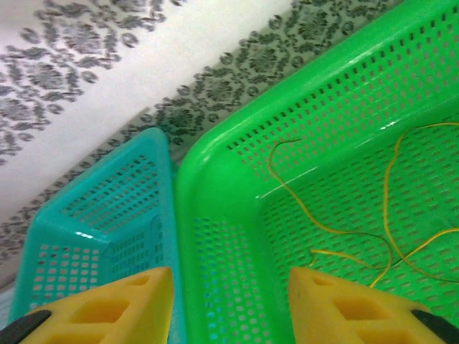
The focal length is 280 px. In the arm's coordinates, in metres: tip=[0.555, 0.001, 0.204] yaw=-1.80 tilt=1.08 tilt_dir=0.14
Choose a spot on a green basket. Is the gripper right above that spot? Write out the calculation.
Green basket: at (208, 165)
Spot straight below the gripper: (358, 310)
Gap right in the image ≈ -0.089 m
Gap up in the image ≈ 0.126 m
Image right, in the arm's axes = (cos(yaw), sin(yaw)) = (cos(-1.80), sin(-1.80)) = (-0.227, -0.974)
Image up, in the arm's axes = (-sin(yaw), cos(yaw)) = (0.974, -0.227)
Move = gap right · image right + gap up · image up = -0.089 · (-0.227, -0.974) + 0.126 · (0.974, -0.227) = (0.143, 0.058) m
Target = tip + move = (0.555, 0.001) + (0.143, 0.058) = (0.698, 0.059) m
Length of the move = √(0.143² + 0.058²) = 0.154 m
Lined up (within 0.02 m)? 0.154 ≥ 0.02, so no
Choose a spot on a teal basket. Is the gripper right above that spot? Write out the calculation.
Teal basket: at (93, 215)
Spot straight below the gripper: (358, 310)
Gap right in the image ≈ -0.311 m
Gap up in the image ≈ 0.132 m
Image right, in the arm's axes = (cos(yaw), sin(yaw)) = (cos(-1.80), sin(-1.80)) = (-0.227, -0.974)
Image up, in the arm's axes = (-sin(yaw), cos(yaw)) = (0.974, -0.227)
Move = gap right · image right + gap up · image up = -0.311 · (-0.227, -0.974) + 0.132 · (0.974, -0.227) = (0.199, 0.273) m
Target = tip + move = (0.555, 0.001) + (0.199, 0.273) = (0.754, 0.274) m
Length of the move = √(0.199² + 0.273²) = 0.338 m
Lined up (within 0.02 m)? 0.338 ≥ 0.02, so no
